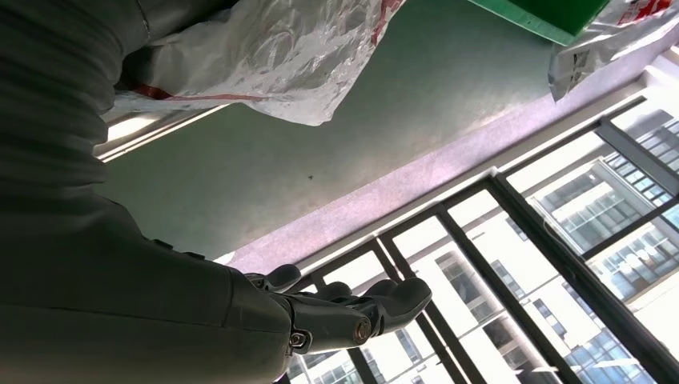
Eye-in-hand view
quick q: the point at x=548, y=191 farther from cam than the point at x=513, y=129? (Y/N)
Y
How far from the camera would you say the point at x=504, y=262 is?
10.1 feet
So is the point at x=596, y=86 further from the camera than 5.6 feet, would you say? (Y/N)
Y
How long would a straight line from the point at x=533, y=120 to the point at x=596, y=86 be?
2.2 feet
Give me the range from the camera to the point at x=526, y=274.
9.9 feet
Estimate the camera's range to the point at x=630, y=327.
8.5 feet
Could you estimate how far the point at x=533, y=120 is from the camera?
10.1 feet
